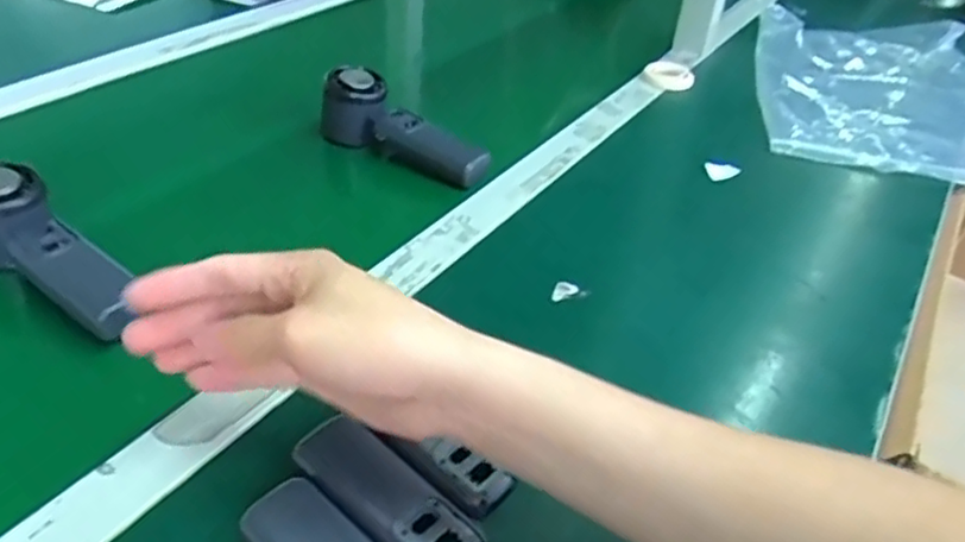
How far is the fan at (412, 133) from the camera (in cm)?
67.7
